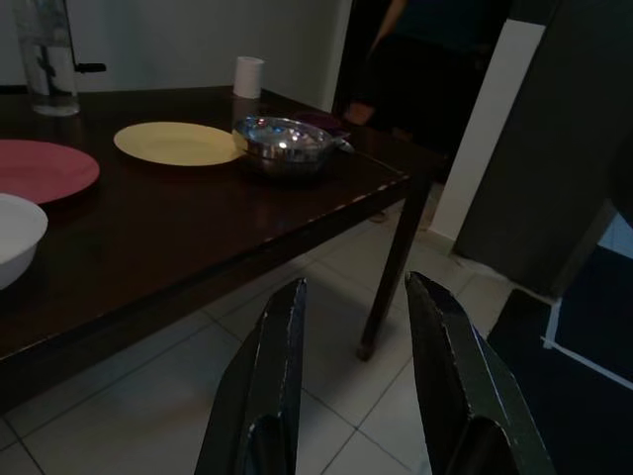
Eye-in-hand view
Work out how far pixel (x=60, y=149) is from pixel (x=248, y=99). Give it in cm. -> Estimated: 58.1 centimeters.
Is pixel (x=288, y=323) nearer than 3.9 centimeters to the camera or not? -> No
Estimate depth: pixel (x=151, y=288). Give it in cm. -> The camera is 36.6 centimeters from pixel (x=151, y=288).
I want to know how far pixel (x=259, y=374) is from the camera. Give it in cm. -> It's 7.1 centimeters away.
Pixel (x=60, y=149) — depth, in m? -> Looks like 0.551 meters.
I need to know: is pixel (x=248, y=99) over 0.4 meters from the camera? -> Yes
